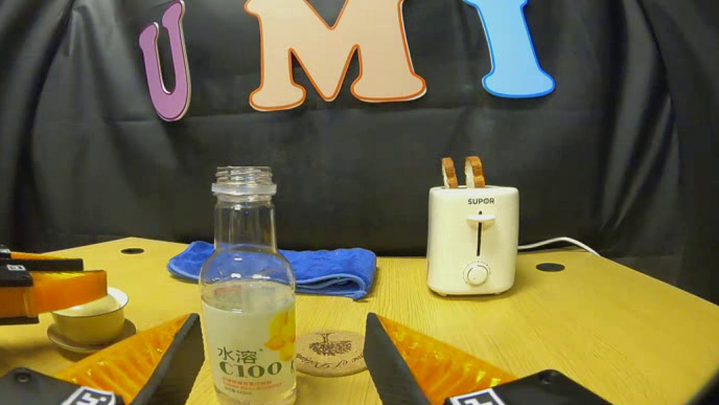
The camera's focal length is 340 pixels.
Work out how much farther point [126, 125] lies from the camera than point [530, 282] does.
9.0 inches
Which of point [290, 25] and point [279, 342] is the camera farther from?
point [290, 25]
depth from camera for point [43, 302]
6.5 inches
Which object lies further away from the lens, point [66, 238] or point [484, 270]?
point [66, 238]
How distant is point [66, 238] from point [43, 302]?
26.4 inches
